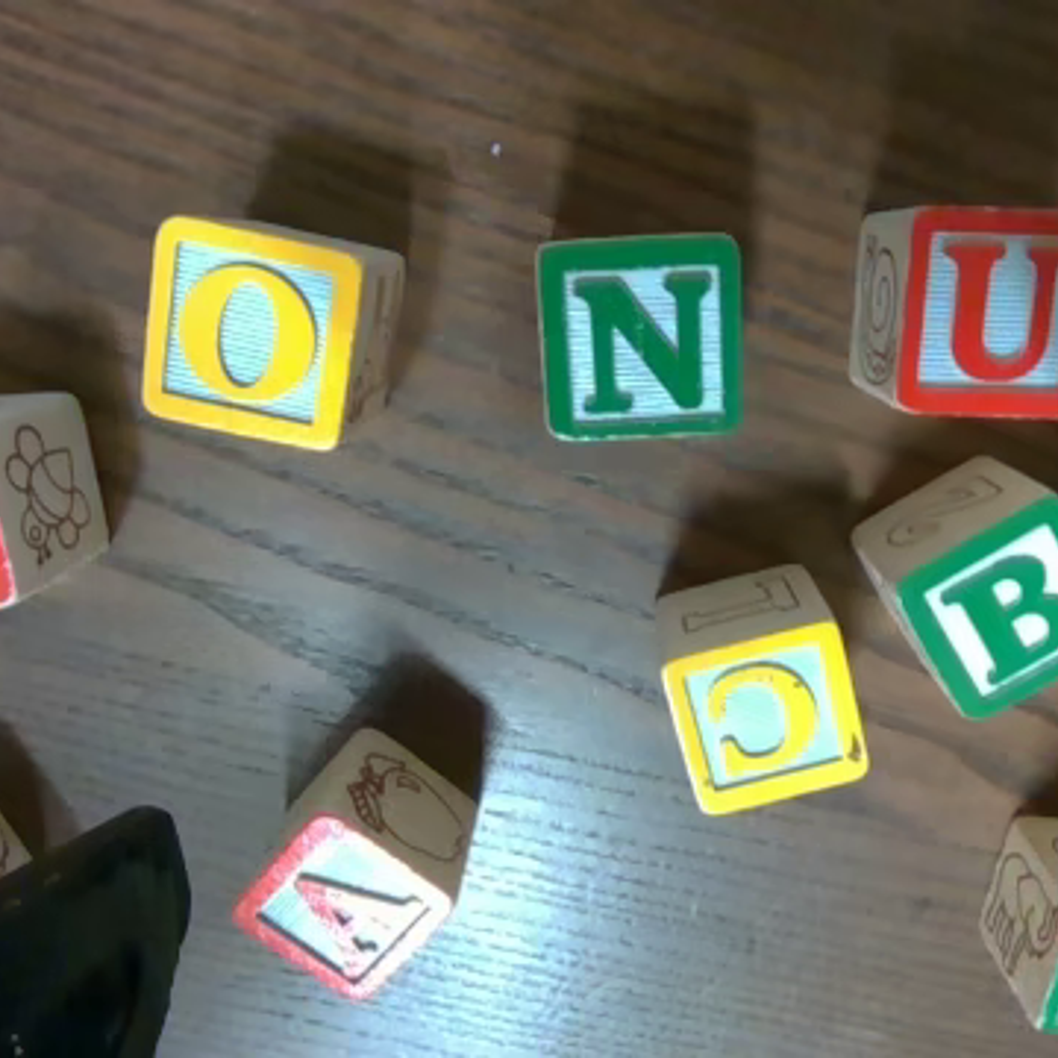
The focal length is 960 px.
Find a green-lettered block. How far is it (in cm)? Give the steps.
Pixel: (642, 295)
Edges: (541, 342), (741, 331)
Size in the image = sqrt((741 - 541)^2 + (342 - 331)^2) = 200 px
True size ≈ 2.9 cm
Distance = focal length * true size / size in the image = 960 * 2.9 / 200 = 13.9 cm
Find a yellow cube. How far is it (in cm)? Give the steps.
Pixel: (274, 298)
Edges: (251, 436), (285, 230)
Size in the image = sqrt((285 - 251)^2 + (436 - 230)^2) = 209 px
True size ≈ 3.0 cm
Distance = focal length * true size / size in the image = 960 * 3.0 / 209 = 13.8 cm
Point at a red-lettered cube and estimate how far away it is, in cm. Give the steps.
Pixel: (980, 289)
Edges: (974, 416), (985, 211)
Size in the image = sqrt((985 - 974)^2 + (416 - 211)^2) = 205 px
True size ≈ 3.0 cm
Distance = focal length * true size / size in the image = 960 * 3.0 / 205 = 14.0 cm
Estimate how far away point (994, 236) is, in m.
0.14
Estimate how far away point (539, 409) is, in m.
0.17
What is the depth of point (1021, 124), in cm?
16.2
